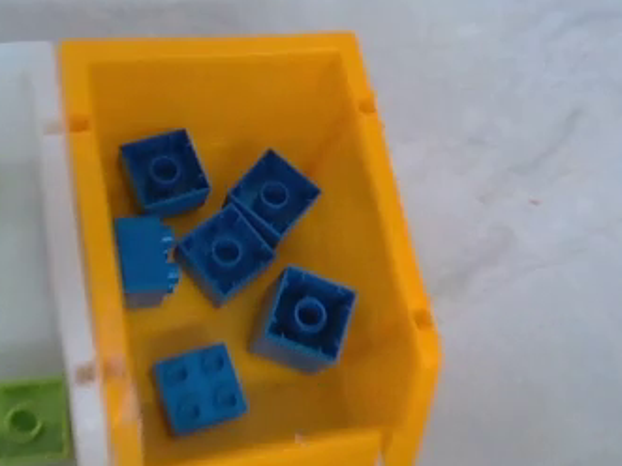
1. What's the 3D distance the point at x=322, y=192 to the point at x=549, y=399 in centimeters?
15.3 centimeters
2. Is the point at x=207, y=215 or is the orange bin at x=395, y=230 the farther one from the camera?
the point at x=207, y=215
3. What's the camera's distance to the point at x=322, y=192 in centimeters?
34.2 centimeters
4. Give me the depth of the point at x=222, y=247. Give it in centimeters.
32.0 centimeters
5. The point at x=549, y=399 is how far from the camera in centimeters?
36.6 centimeters
